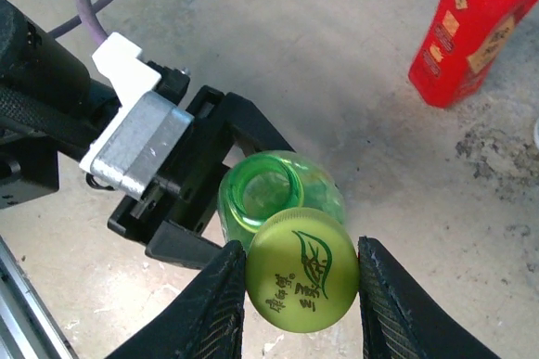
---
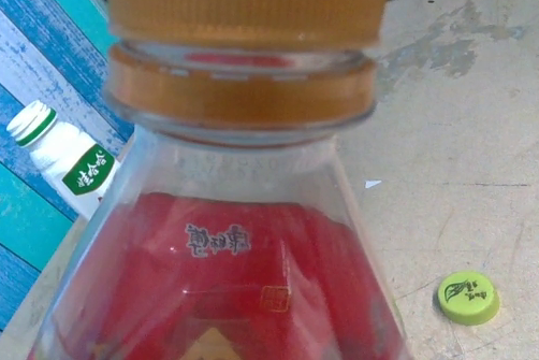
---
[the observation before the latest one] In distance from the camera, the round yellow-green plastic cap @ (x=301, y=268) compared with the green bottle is closer.
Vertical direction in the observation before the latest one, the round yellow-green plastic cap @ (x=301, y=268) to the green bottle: up.
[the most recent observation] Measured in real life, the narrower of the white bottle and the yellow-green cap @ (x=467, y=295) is the yellow-green cap.
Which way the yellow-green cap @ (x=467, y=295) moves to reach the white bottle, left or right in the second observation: left.
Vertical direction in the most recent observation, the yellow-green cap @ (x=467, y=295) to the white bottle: up.
